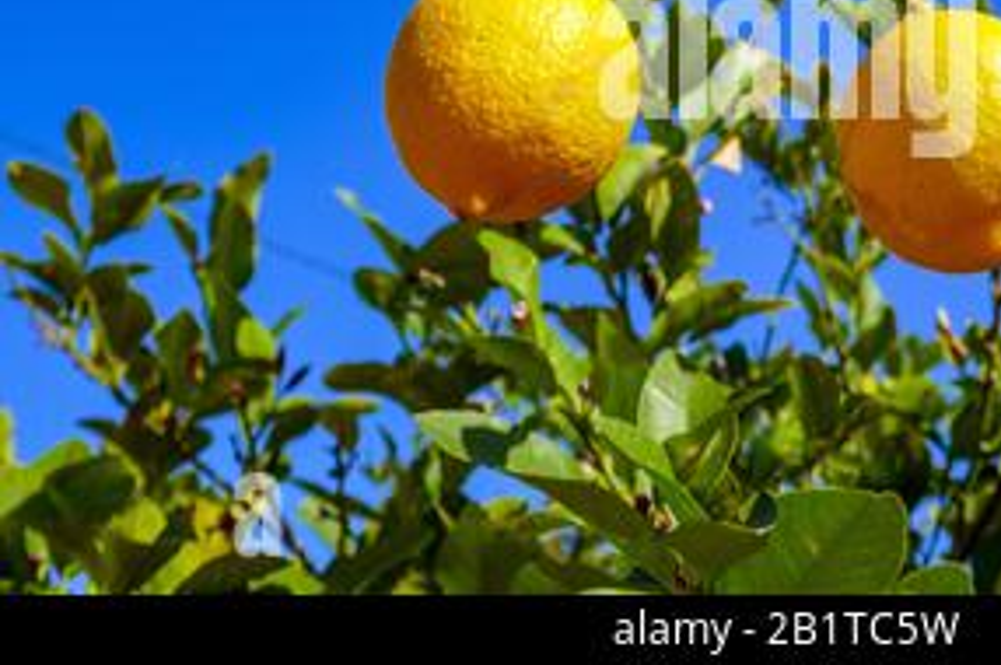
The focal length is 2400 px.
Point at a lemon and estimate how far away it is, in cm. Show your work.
Position in the image: (960, 141)
Opposite edges: (922, 8), (995, 267)
Apparent size = √((995 − 922)² + (267 − 8)²) = 269 px
True size ≈ 7.1 cm
Distance from the camera = focal length × true size / apparent size = 2400 × 7.1 / 269 = 63.3 cm
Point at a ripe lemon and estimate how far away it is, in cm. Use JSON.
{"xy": [512, 89], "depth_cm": 62.6}
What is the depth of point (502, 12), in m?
0.63
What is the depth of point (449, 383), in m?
1.01
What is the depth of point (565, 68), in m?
0.63
